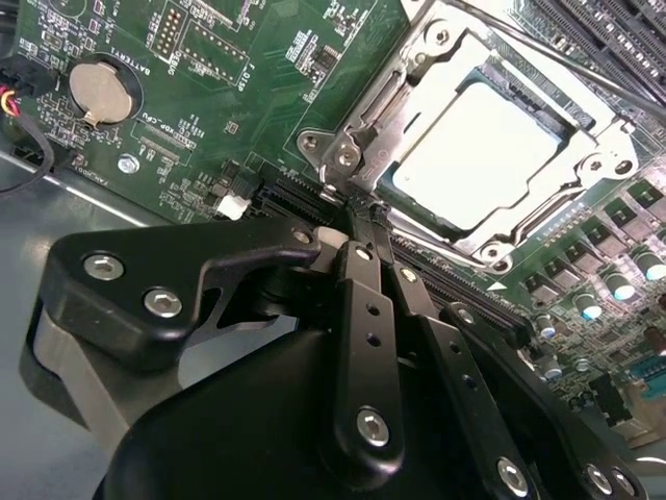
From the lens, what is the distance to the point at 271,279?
10.6cm

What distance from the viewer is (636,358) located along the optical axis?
0.667ft

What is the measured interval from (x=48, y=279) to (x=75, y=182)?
107 mm

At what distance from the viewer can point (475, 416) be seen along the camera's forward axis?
0.243 ft

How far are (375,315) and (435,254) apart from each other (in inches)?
3.35

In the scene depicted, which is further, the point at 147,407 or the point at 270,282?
the point at 270,282

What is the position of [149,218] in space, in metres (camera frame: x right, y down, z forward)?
(-0.073, -0.012, 0.166)

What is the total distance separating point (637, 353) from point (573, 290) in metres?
0.06

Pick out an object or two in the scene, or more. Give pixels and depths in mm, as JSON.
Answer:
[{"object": "metal lever rod", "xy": [487, 18], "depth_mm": 114}, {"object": "coin battery", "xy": [102, 91], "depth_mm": 132}, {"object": "dull-metal cpu cover", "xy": [479, 156], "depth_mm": 135}]

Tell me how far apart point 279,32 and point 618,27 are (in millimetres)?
97

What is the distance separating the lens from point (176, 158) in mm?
152

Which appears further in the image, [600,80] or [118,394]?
[600,80]

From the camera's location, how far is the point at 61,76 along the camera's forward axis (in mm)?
136

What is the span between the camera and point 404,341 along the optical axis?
0.10 metres

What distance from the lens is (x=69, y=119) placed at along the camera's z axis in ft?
0.48

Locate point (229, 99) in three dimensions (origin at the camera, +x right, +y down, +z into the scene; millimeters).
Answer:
(-34, -50, 137)

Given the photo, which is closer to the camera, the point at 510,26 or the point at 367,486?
the point at 367,486

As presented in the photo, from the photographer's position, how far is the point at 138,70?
0.437 feet
